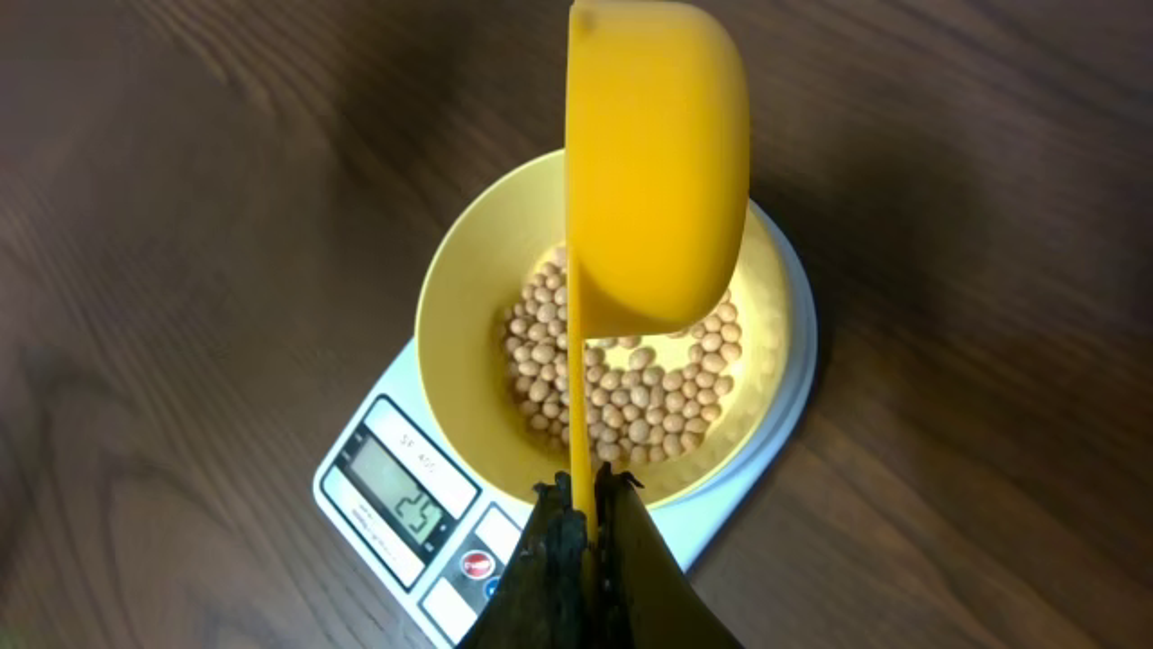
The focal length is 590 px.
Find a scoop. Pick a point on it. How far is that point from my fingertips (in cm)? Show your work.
Where the fingertips would meet: at (569, 536), depth ~ 9.5 cm
Scoop: at (658, 96), depth ~ 9.7 cm
Forward = object depth - fingertip depth = 9.7 - 9.5 = 0.2 cm
Right of the fingertips ~ 1.5 cm
Down from the fingertips ~ -7.2 cm
Distance = sqrt(forward**2 + right**2 + down**2) = sqrt(0.2**2 + 1.5**2 + (-7.2)**2) = 7.4 cm
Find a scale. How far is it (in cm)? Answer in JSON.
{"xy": [429, 525], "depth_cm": 24.7}
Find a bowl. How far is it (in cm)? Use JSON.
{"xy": [507, 231], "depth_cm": 21.4}
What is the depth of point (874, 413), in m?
0.227
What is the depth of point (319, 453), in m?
0.291
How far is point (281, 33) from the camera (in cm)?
38.8
